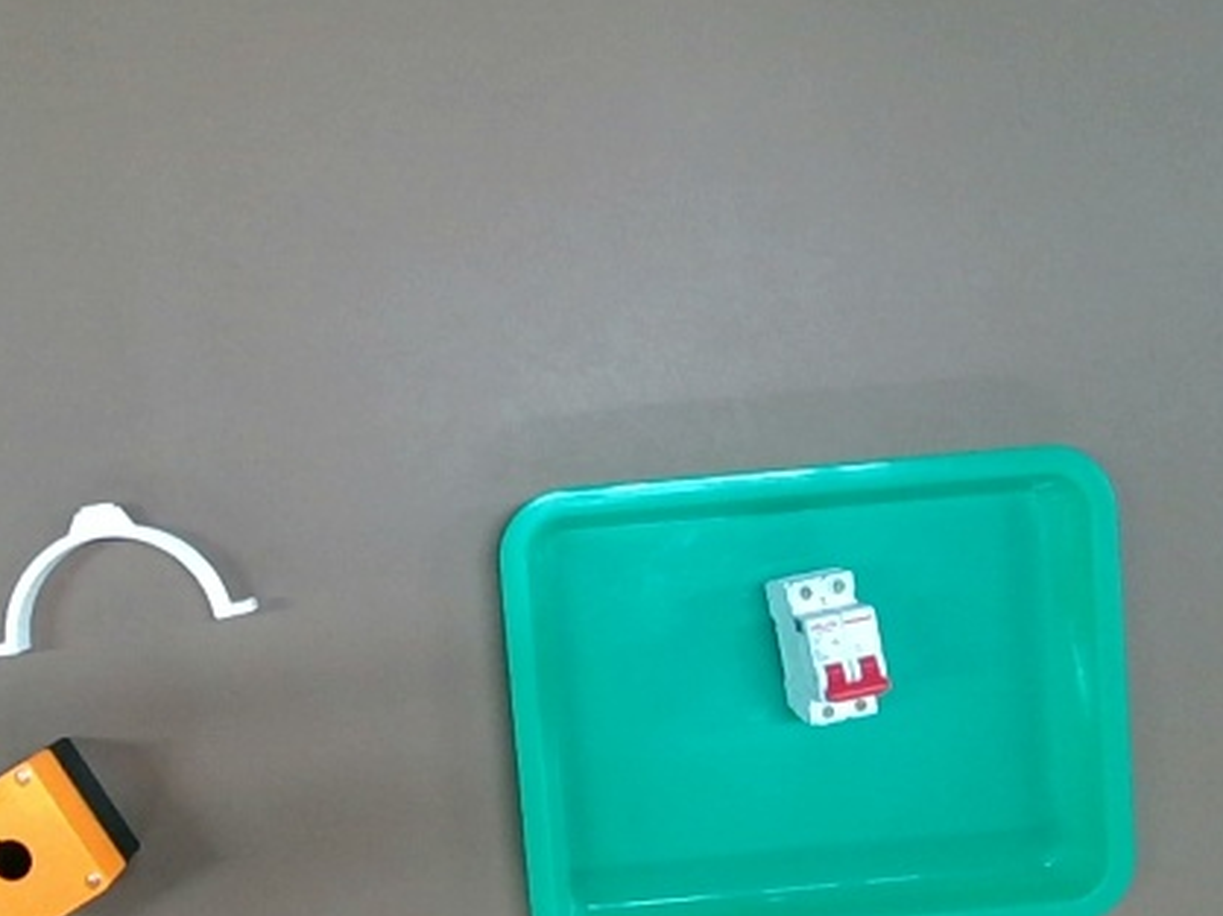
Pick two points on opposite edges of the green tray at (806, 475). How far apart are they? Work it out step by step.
True span ≈ 32.9 cm
Edges: (514, 736), (1126, 681)
Apparent span = √((1126 - 514)² + (736 - 681)²) = 614 px
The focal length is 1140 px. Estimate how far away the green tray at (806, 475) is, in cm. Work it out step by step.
Distance from the camera = focal length · true span / apparent span = 1140 · 32.9 / 614 = 61.1 cm
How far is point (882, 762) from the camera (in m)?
0.634
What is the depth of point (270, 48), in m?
0.609
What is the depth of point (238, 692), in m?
0.632
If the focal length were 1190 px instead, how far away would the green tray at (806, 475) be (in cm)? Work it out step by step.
Distance from the camera = focal length · true span / apparent span = 1190 · 32.9 / 614 = 63.8 cm
